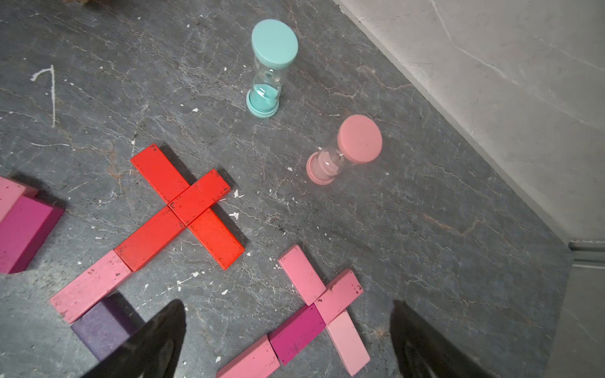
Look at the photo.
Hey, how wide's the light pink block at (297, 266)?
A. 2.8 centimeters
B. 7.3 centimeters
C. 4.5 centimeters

A

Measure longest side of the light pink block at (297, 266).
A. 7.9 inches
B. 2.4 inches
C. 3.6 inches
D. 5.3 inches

B

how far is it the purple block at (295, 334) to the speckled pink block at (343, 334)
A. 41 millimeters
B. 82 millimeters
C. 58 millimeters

C

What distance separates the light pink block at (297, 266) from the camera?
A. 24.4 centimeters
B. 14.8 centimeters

A

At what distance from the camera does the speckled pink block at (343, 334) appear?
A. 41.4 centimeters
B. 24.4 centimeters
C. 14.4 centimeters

B

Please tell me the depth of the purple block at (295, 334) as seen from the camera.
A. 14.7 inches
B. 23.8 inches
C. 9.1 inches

C

